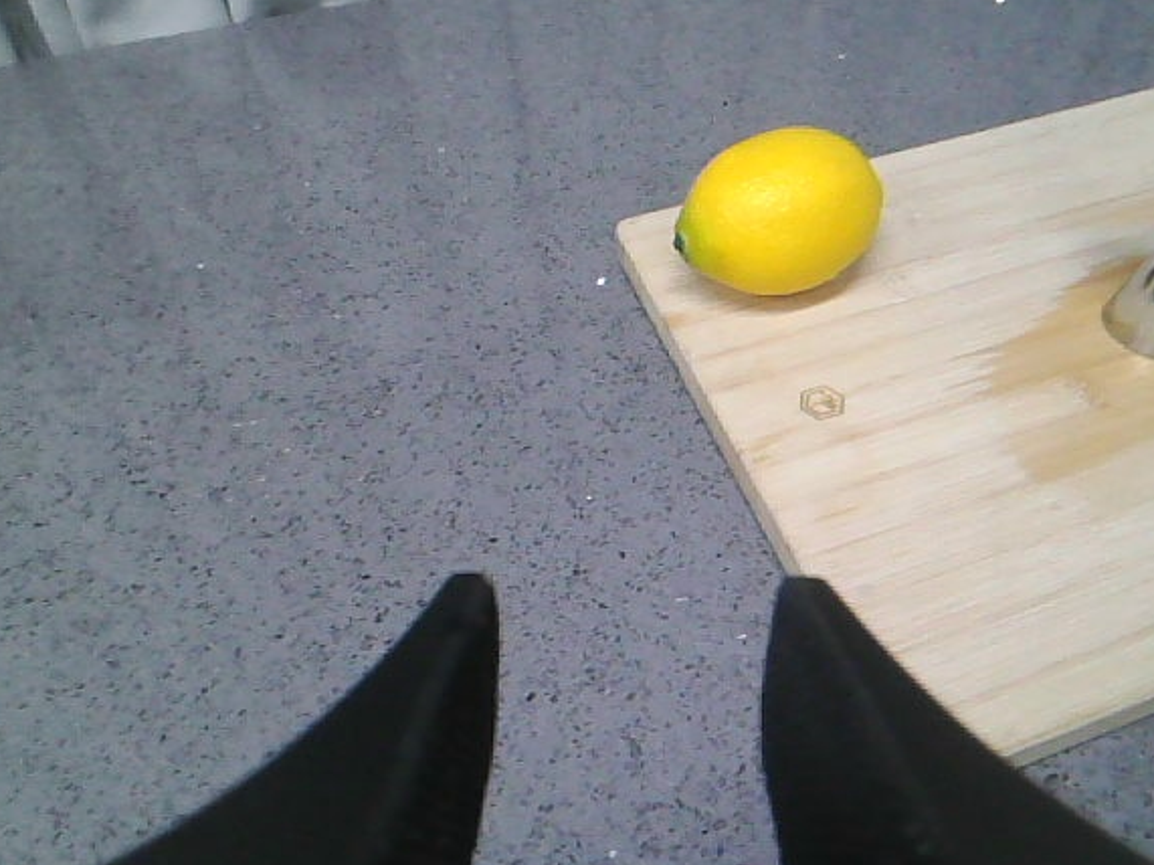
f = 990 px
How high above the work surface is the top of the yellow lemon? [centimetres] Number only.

8.1

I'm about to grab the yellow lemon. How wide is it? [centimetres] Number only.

7.2

